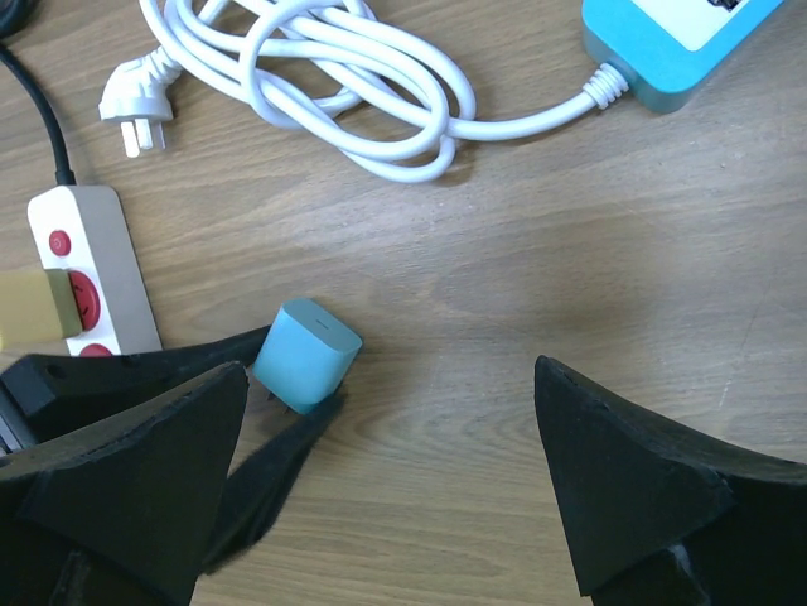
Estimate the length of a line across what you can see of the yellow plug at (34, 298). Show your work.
Physical span ~ 4.1 cm
Opposite edges: (29, 269), (42, 343)
Span in the image = sqrt((42 - 29)**2 + (343 - 269)**2) = 75 px
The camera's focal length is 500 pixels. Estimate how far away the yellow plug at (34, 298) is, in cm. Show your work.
Distance from the camera = focal length * physical span / span in the image = 500 * 4.1 / 75 = 27.3 cm
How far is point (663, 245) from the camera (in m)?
0.197
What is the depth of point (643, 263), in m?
0.201
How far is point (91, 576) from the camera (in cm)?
7.7
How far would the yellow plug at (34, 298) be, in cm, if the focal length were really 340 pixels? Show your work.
Distance from the camera = focal length * physical span / span in the image = 340 * 4.1 / 75 = 18.6 cm
